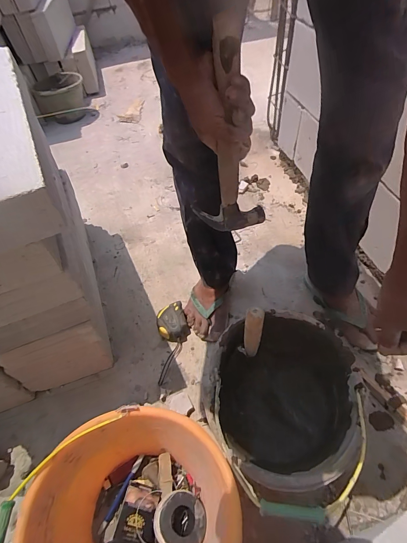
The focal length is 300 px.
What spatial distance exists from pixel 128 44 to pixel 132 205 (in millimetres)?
1609

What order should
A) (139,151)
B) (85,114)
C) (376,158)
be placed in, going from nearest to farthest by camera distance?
(376,158) < (139,151) < (85,114)

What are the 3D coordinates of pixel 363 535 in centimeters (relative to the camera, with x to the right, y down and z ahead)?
(28.6, 47.4, 51.7)

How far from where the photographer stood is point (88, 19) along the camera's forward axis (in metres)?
1.98

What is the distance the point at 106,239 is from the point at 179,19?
2.342ft

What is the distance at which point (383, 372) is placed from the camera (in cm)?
70.2

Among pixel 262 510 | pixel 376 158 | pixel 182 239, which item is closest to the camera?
pixel 262 510

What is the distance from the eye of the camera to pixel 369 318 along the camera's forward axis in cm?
74.8

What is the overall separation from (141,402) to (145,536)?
0.814ft

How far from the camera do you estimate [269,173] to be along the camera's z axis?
1.22 meters

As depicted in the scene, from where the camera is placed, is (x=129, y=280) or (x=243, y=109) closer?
(x=243, y=109)

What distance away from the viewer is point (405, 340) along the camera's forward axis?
1.498ft

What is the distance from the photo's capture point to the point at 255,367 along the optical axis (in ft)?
2.14

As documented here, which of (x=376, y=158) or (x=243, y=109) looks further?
(x=376, y=158)

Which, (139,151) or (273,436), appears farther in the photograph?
(139,151)

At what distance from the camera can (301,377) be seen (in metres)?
0.64

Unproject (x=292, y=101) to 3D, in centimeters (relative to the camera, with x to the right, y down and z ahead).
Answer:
(30.3, -58.2, 109.0)

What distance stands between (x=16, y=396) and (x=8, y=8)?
5.380ft

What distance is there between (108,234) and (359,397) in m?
0.87

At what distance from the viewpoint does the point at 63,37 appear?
63.50 inches

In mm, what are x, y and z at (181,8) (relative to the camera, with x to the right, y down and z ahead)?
(-30, -337, 411)

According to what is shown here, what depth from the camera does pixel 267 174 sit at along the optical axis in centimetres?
120.7

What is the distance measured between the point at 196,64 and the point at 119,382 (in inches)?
25.40
